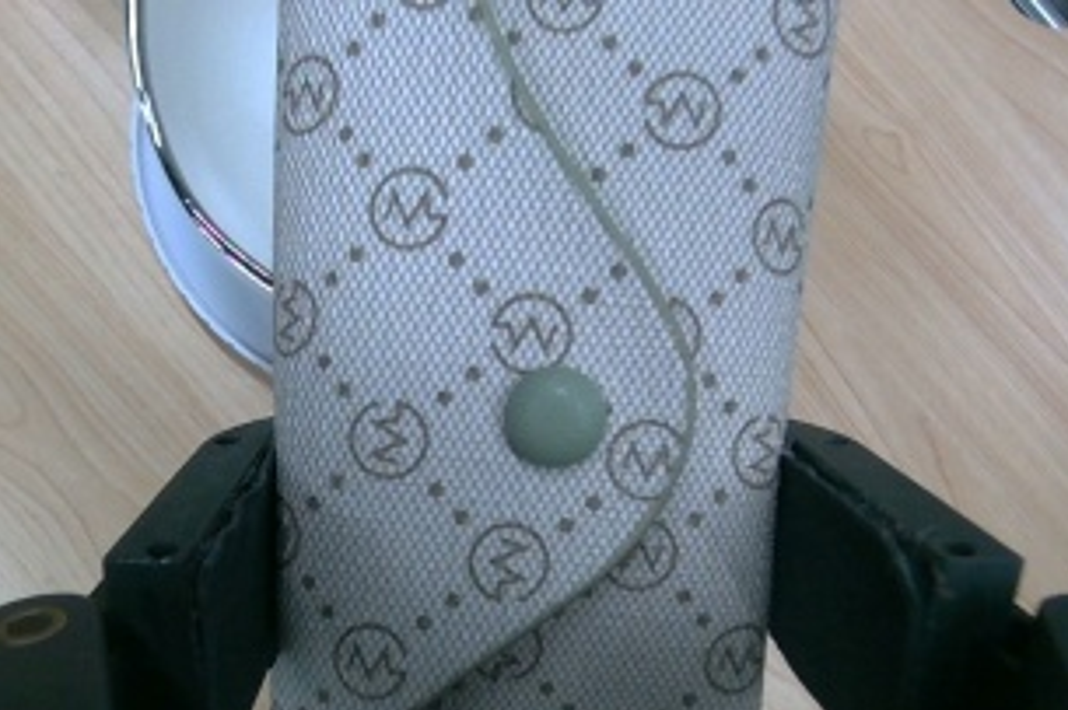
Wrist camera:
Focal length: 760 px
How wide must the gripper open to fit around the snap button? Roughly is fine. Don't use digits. One centimetre.
